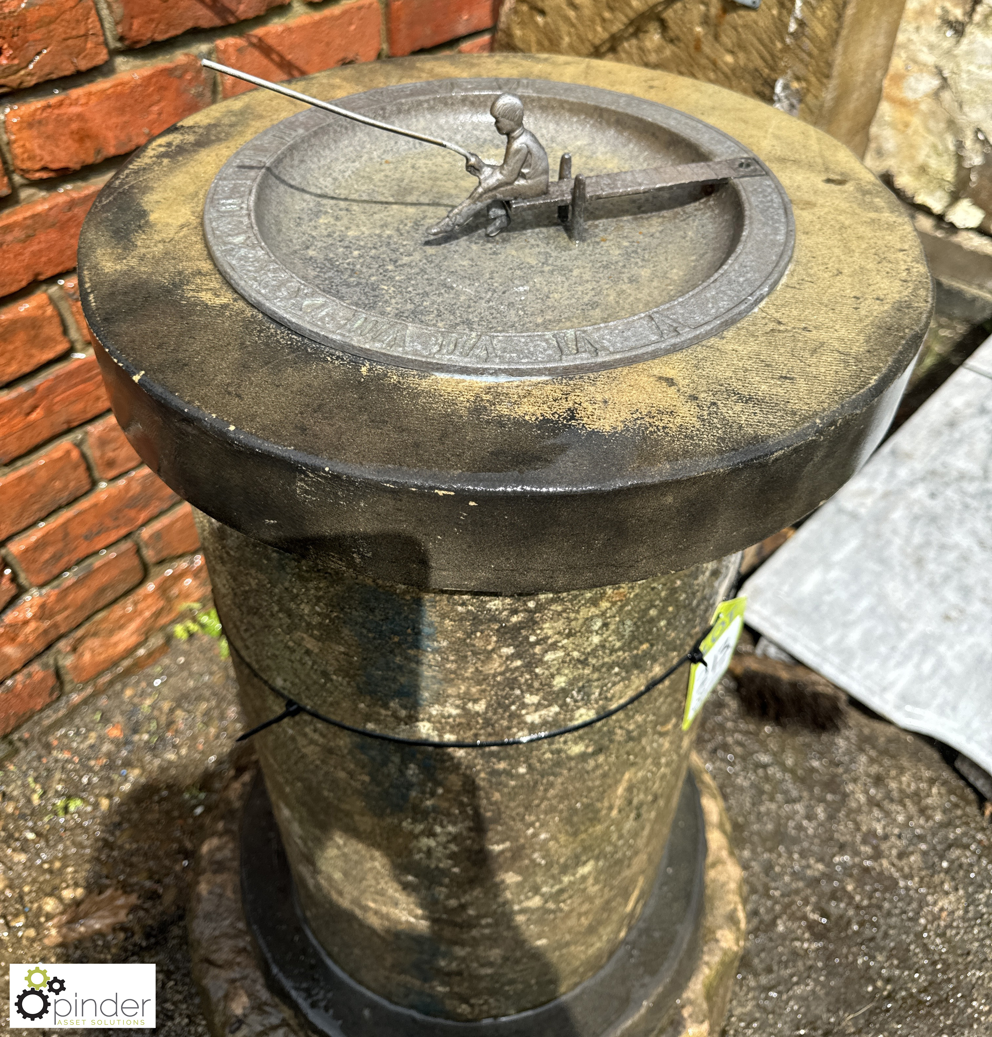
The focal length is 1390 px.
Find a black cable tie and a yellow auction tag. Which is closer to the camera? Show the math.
Black cable tie: pixel (476, 744), depth ~ 86.1 cm
Yellow auction tag: pixel (714, 655), depth ~ 95.4 cm
Comparison: 86.1 < 95.4
Closer to the camera: black cable tie
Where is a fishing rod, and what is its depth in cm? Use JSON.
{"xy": [333, 108], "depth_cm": 83.1}
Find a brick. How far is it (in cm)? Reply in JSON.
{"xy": [103, 116], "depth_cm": 113.8}
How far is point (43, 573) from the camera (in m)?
1.316
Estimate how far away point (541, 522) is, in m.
0.694
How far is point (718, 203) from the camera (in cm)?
90.8
